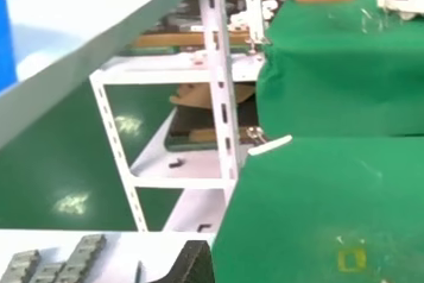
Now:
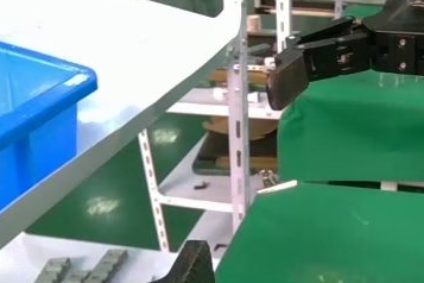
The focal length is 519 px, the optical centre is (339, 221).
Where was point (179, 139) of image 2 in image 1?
[145, 123]
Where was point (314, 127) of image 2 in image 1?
[296, 84]
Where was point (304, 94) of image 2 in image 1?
[282, 47]
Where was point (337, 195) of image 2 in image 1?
[340, 147]
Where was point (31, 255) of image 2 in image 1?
out of view
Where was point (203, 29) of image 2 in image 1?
out of view
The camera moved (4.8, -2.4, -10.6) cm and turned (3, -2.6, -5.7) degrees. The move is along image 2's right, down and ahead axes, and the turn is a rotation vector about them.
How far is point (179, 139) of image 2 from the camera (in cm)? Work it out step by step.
In image 1: (145, 123)
Lens distortion: small
Without the rotation = (145, 123) rotated by (-3, 2.6, 5.7) degrees = (182, 135)
Disparity in y = 135 − 139 = -4 px, too small to triangulate
Estimated depth ≈ 278.1 cm
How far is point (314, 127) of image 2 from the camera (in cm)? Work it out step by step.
In image 1: (296, 84)
Lens distortion: small
Without the rotation = (296, 84) rotated by (-3, 2.6, 5.7) degrees = (332, 111)
Disparity in x = 332 − 314 = 18 px
Pixels from centre = 332 − 339 = -7 px
Depth = (focal length × move right − pixels from centre × move ahead) / disparity = (519 × 4.8 − (-7) × (-10.6)) / 18 = (2491.2 − 74.2) / 18 = 2417 / 18 = 134.3 cm
